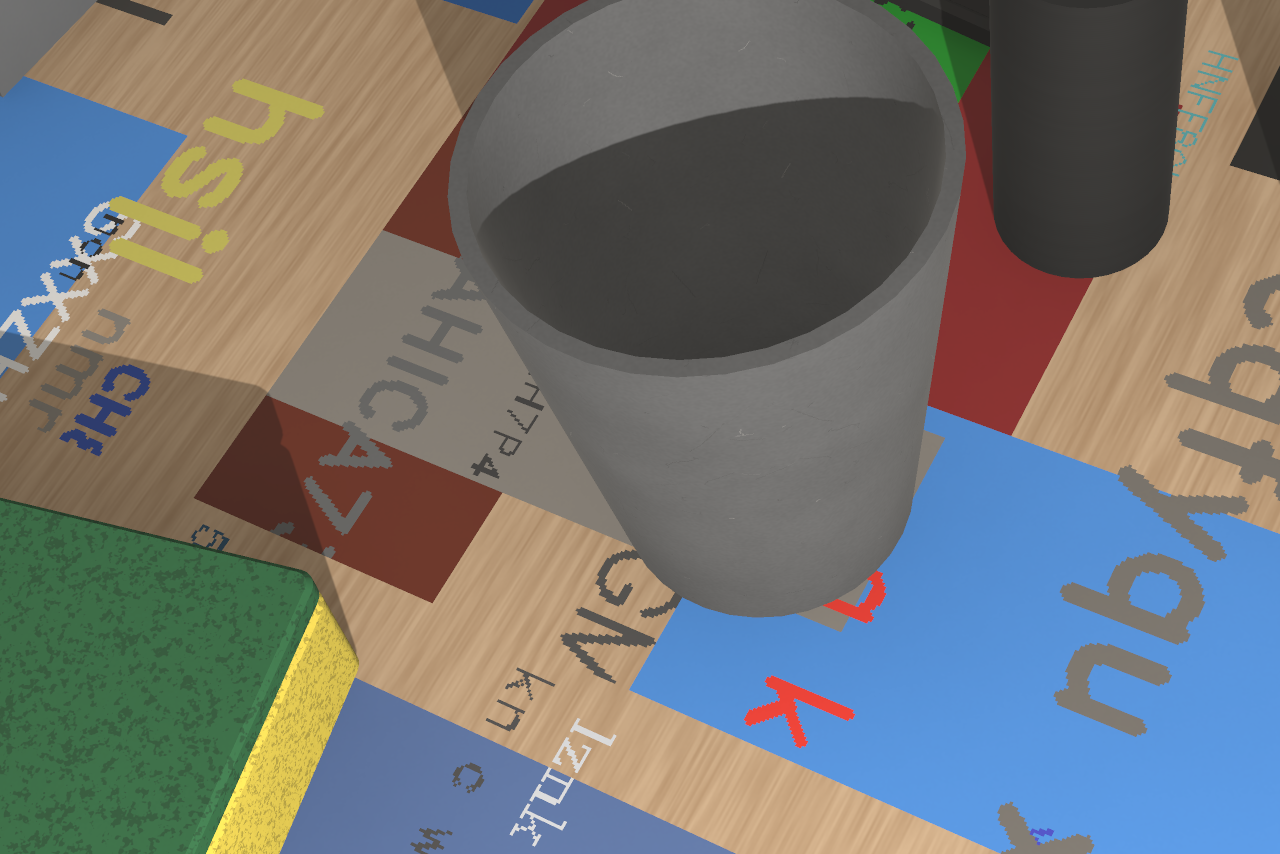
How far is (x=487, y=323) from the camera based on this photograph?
1.480 feet

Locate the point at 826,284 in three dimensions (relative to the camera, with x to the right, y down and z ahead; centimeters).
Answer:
(3.5, -2.6, 40.6)

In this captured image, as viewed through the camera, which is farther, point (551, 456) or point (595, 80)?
point (551, 456)

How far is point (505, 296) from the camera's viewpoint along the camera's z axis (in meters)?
0.329

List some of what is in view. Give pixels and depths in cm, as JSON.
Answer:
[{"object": "cup", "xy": [725, 247], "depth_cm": 40.4}]

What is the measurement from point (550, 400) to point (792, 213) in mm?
68

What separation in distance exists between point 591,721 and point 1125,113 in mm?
146

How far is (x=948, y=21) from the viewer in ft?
1.544

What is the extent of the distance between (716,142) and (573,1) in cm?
12.4

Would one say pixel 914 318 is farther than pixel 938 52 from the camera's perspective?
No

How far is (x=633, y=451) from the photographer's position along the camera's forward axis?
13.64 inches

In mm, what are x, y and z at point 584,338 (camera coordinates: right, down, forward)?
(-10, -16, 394)

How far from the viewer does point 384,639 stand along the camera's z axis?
0.415 m

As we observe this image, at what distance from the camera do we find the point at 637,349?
0.412 meters

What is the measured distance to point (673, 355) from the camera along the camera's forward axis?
420 millimetres

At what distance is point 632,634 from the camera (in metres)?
0.408

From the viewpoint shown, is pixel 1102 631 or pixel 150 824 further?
pixel 1102 631

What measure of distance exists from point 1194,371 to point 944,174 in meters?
0.113
